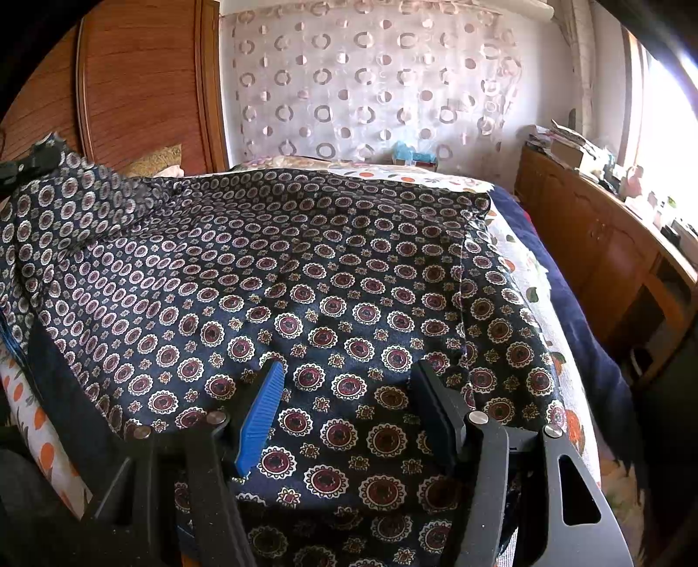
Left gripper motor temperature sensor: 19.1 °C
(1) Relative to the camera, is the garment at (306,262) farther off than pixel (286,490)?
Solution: Yes.
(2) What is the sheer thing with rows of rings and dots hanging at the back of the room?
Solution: It is a curtain.
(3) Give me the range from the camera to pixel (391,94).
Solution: 1.53 meters.
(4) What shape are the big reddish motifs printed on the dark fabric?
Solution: Round
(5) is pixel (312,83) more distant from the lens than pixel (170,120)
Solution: Yes.
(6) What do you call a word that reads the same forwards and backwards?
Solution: A palindrome
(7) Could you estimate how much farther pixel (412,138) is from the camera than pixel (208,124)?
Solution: 0.67 meters.
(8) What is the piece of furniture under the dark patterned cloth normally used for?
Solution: Sleeping or resting
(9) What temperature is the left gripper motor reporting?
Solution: 19.1 °C
